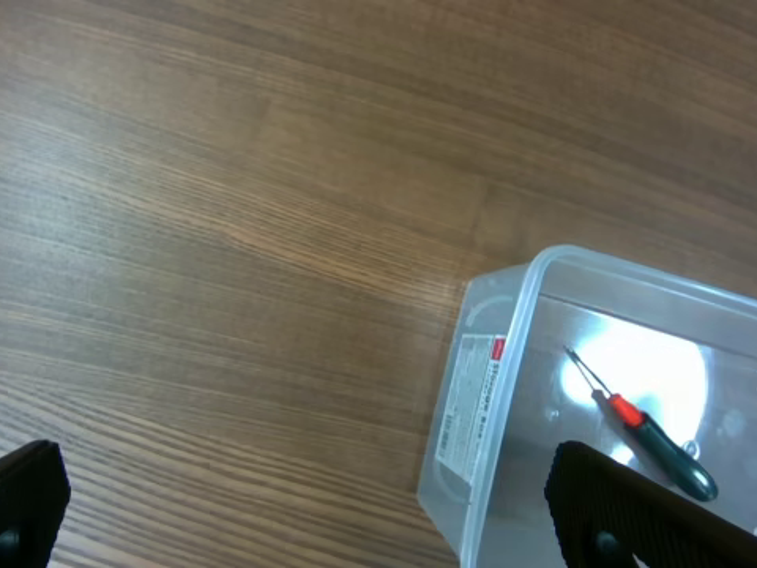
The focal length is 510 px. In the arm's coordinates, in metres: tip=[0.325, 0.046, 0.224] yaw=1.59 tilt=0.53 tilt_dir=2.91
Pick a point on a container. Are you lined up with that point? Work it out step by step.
Container: pixel (701, 352)
Where the gripper would land: (255, 358)
Gap right in the picture ≈ 0.332 m
Gap up in the picture ≈ 0.002 m
Picture right, in the arm's axes = (cos(yaw), sin(yaw)) = (cos(1.59), sin(1.59)) = (-0.019, 1.000)
Picture up, in the arm's axes = (-sin(yaw), cos(yaw)) = (-1.000, -0.019)
Move = gap right · picture right + gap up · picture up = 0.332 · (-0.019, 1.000) + 0.002 · (-1.000, -0.019) = (-0.008, 0.332) m
New position = tip + move = (0.325, 0.046) + (-0.008, 0.332) = (0.317, 0.378) m
Length of the move = √((-0.008)² + 0.332²) = 0.332 m
Lined up (within 0.02 m)? 0.332 ≥ 0.02, so no
